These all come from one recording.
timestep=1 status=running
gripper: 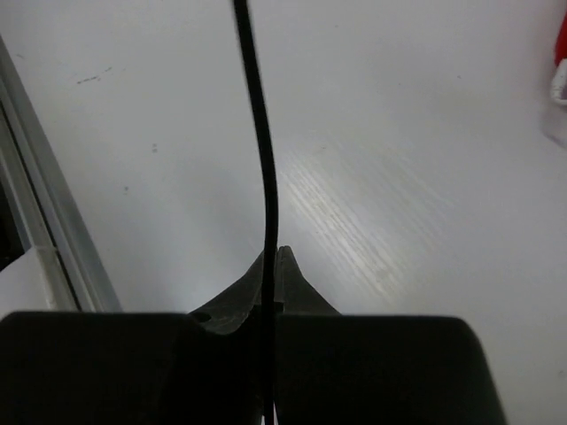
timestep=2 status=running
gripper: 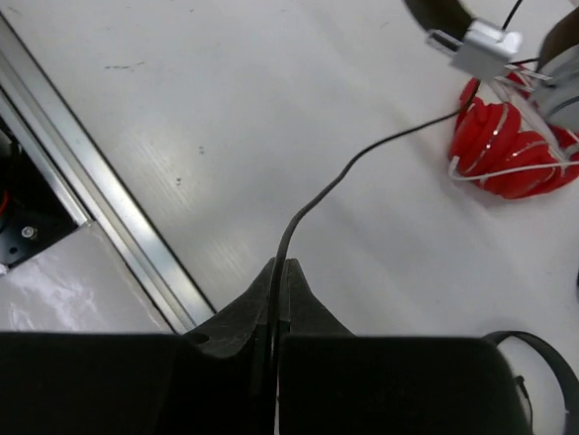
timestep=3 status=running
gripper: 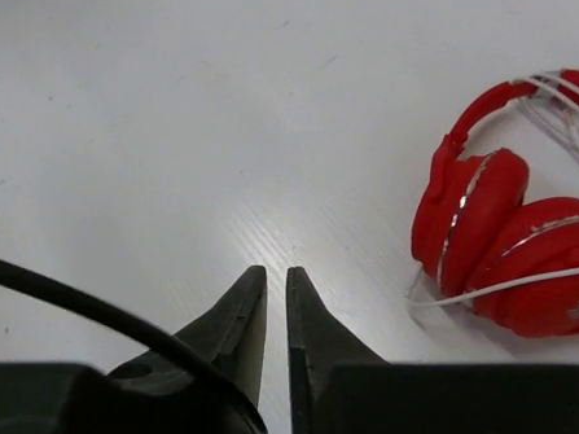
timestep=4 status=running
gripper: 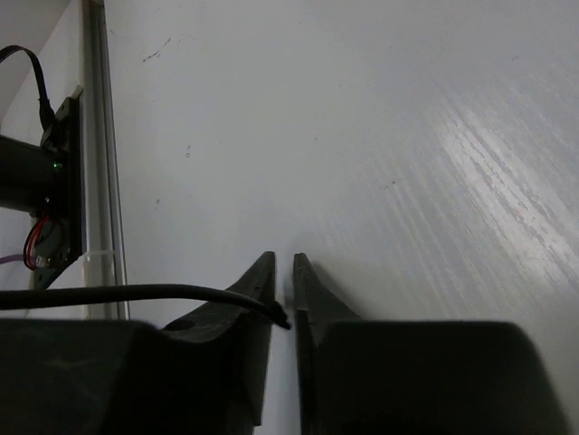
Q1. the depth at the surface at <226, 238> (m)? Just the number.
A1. 0.186

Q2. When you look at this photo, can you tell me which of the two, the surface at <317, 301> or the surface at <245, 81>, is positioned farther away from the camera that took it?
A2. surface at <245, 81>

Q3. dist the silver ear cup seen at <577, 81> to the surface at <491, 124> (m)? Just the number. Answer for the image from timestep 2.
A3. 0.253

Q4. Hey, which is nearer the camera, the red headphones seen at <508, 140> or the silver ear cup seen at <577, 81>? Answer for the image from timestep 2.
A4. silver ear cup

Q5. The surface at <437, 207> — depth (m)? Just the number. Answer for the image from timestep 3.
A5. 0.288

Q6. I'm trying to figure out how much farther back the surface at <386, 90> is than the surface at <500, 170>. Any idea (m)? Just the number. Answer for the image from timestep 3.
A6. 0.127

